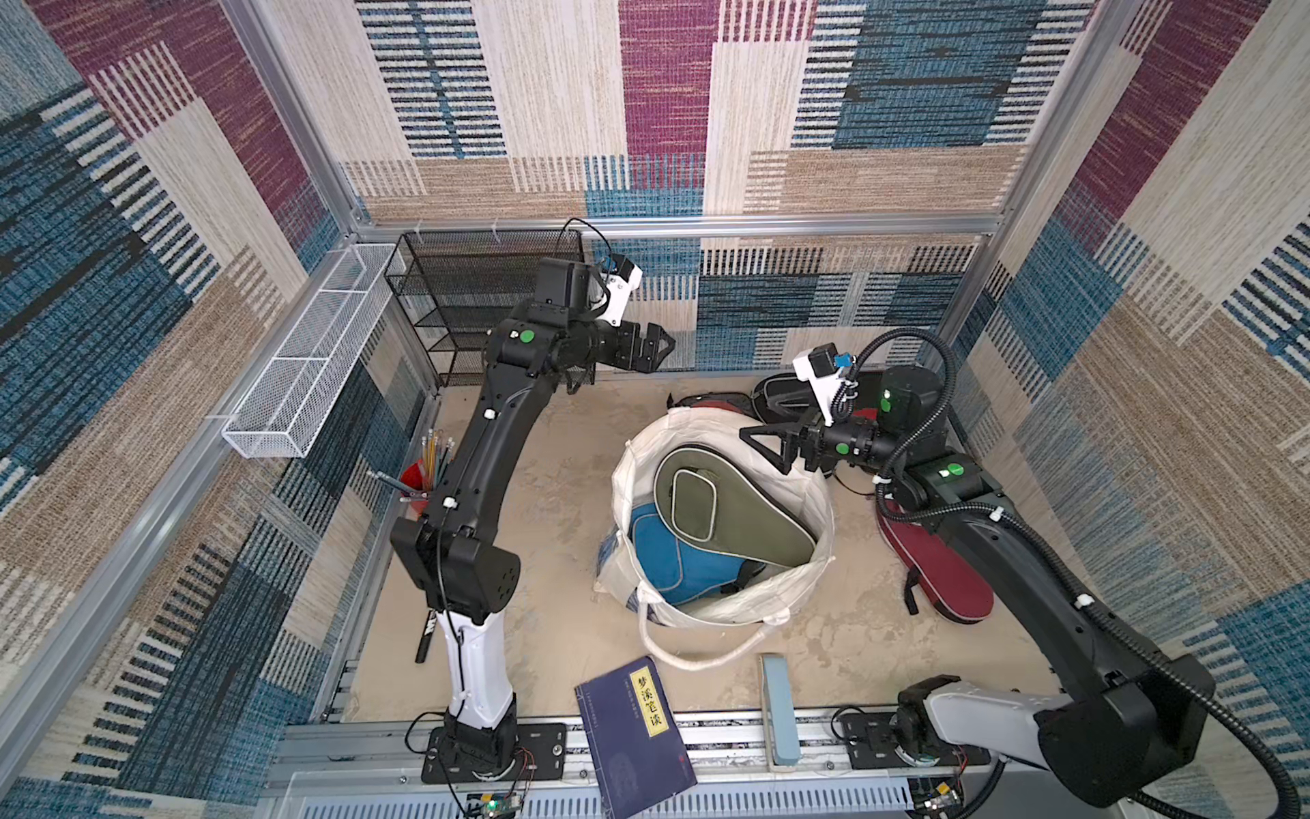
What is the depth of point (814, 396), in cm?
62.1
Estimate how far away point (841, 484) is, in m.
0.665
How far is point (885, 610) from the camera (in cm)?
88.0
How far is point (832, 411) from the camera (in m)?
0.616
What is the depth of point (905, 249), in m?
1.030
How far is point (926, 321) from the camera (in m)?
1.172
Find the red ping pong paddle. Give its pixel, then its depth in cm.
(706, 404), 115.2 cm
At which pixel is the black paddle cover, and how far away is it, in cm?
(782, 398), 72.2 cm
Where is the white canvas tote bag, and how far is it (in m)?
(760, 457), 0.655 m
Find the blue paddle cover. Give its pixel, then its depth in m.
(682, 572), 0.879 m
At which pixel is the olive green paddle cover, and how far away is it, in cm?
(708, 504), 83.2 cm
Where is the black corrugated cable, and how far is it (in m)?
(1001, 518), 0.498 m
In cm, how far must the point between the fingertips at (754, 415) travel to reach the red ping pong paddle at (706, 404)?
45.0
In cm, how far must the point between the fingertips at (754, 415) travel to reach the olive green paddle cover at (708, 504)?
19.5
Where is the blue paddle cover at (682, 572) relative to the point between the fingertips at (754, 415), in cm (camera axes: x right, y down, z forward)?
-9.0, 26.3, 17.6
